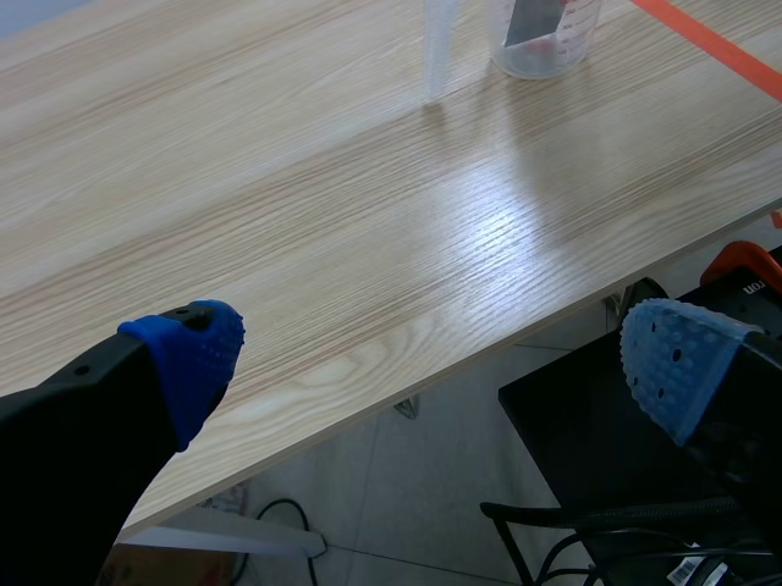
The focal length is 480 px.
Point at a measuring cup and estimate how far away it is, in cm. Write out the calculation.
Pixel: (539, 37)
Edge pixels: (490, 39), (589, 39)
Span in the image = 589 − 490 = 99 px
Real span ≈ 7.0 cm
Depth = focal length × real span / span in the image = 480 × 7.0 / 99 = 33.9 cm
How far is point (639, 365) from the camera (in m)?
0.102
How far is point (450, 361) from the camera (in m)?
0.270
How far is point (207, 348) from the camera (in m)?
0.096
